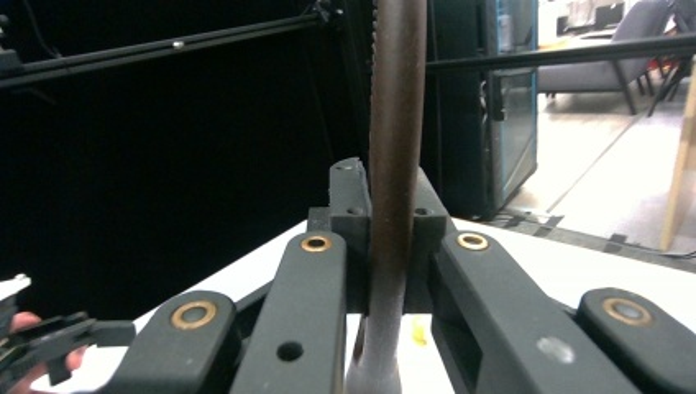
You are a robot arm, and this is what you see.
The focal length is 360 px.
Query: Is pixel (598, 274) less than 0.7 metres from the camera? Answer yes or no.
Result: Yes
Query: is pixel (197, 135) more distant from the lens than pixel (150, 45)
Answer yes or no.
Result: Yes
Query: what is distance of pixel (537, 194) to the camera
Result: 1.942 metres
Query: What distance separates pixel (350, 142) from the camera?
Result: 1.545 metres
